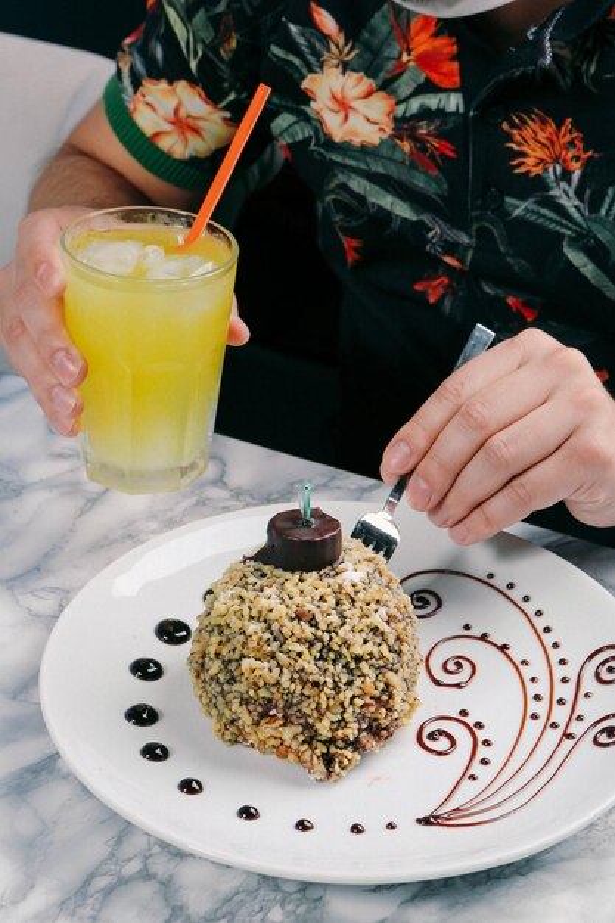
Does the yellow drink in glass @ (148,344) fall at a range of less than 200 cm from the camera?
Yes
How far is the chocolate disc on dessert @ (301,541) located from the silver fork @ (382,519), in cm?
Close to 11.0 cm.
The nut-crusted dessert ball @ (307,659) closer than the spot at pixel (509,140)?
Yes
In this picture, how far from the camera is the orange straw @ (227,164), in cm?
It's 79.1 cm away.
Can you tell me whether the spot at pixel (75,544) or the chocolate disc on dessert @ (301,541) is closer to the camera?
Going with the chocolate disc on dessert @ (301,541).
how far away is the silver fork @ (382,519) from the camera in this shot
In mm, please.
Close to 826 mm.
